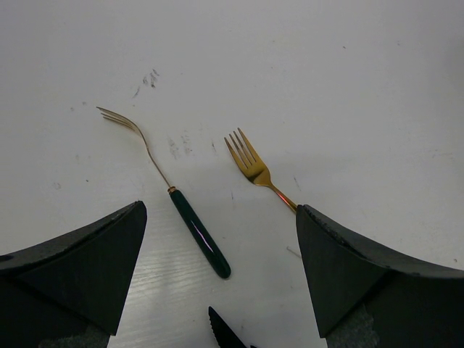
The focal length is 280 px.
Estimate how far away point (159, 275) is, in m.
0.22
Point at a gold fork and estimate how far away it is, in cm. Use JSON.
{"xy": [251, 166], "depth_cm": 26.9}
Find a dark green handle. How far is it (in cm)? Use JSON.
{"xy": [205, 242], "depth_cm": 23.1}
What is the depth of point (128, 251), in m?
0.13
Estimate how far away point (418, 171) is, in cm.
29.4
